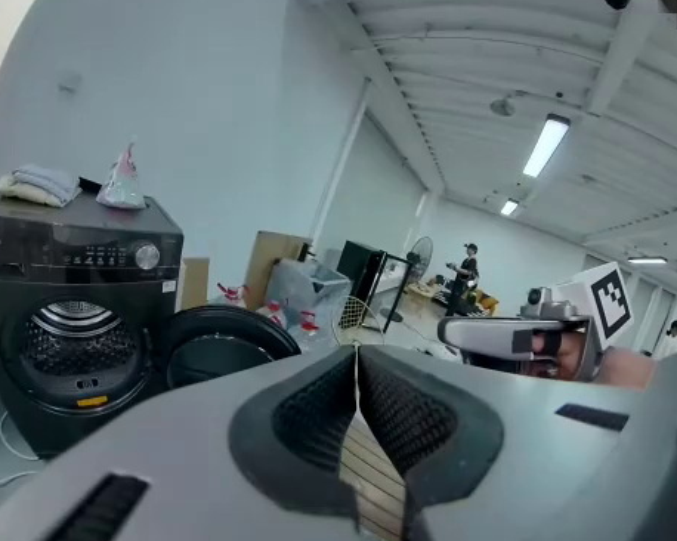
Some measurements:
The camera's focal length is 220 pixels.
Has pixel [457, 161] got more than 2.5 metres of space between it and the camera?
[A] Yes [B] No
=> [A] Yes
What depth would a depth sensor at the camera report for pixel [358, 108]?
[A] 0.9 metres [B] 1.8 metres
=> [B] 1.8 metres
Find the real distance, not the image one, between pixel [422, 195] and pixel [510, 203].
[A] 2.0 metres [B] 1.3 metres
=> [A] 2.0 metres
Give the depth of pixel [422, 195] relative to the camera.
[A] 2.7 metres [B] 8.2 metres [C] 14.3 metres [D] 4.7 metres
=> [D] 4.7 metres
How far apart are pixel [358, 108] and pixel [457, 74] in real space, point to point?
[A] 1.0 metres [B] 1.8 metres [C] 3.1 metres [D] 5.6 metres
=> [A] 1.0 metres
